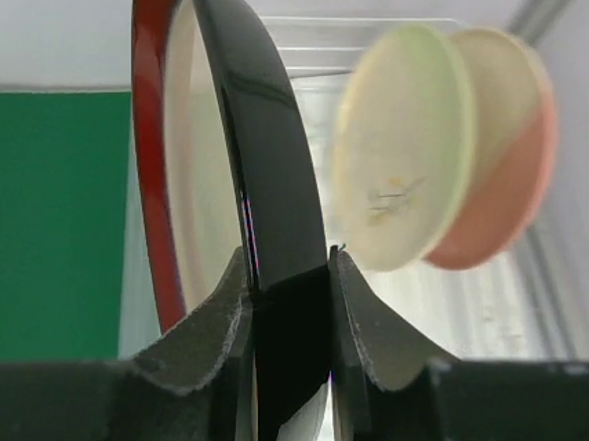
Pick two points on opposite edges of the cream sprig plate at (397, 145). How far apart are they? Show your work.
Physical size ≈ 19.9 cm
Edge pixels: (404, 25), (404, 263)
Size in the image = 263 - 25 = 238 px
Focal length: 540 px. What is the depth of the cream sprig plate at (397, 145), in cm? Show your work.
Depth = focal length · physical size / size in the image = 540 · 19.9 / 238 = 45.2 cm
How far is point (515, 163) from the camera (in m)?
0.41
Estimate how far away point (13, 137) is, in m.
0.51
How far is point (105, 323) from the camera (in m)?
0.47
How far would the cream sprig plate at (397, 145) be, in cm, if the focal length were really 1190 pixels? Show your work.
Depth = focal length · physical size / size in the image = 1190 · 19.9 / 238 = 99.5 cm
